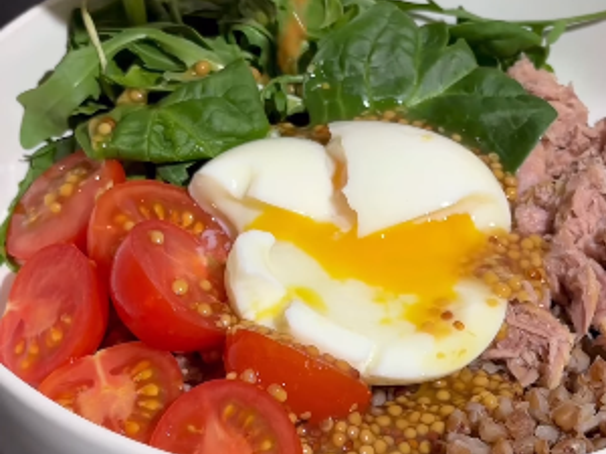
Q: Please identify which of the halved cherry tomato at (231, 430) and the arugula leaf at (87, 75) is nearest the camera.
A: the halved cherry tomato
Q: Give an estimate of the distance between the runny egg yolk at (386, 251) and the halved cherry tomato at (231, 430). (in inches) Roughly is fine.
A: 2 inches
Q: How far does the camera sit from the surface at (221, 1) (inches)? Roughly is fine.
A: 16 inches
Q: Guess how far the surface at (346, 335) is from the lens. (in inches) Roughly is fine.
A: 13 inches
Q: Please estimate how far the arugula leaf at (87, 75) lies from the soft-boiled egg at (364, 247). (in inches) Roughly is fine.
A: 3 inches
Q: If I drew a straight line from the surface at (221, 1) to the surface at (27, 360), how long would it be (inches)? Roughly is fine.
A: 4 inches
